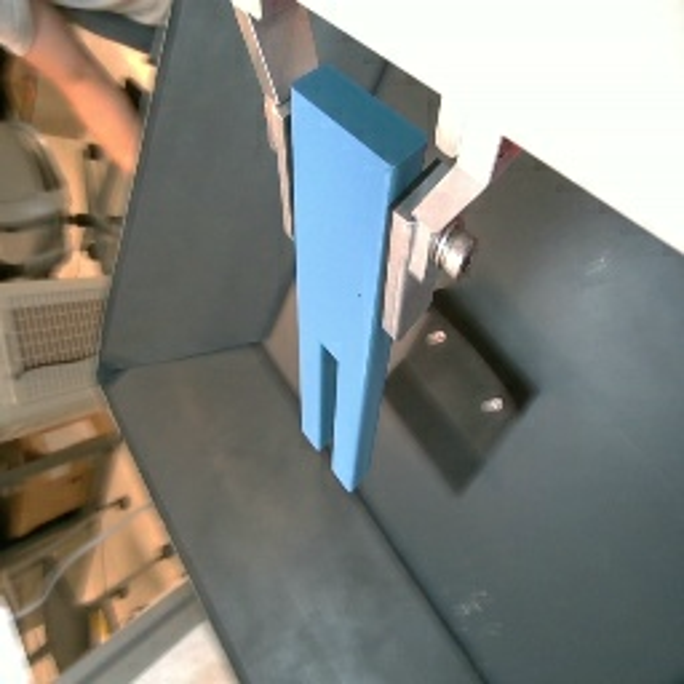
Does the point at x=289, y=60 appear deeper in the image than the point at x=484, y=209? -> No
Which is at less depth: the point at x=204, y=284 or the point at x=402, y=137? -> The point at x=402, y=137
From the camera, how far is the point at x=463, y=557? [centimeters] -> 46.0 cm
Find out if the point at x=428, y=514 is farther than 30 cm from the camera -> Yes
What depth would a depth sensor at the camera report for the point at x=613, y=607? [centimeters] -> 37.9 cm
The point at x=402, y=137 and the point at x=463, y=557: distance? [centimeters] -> 43.7 cm
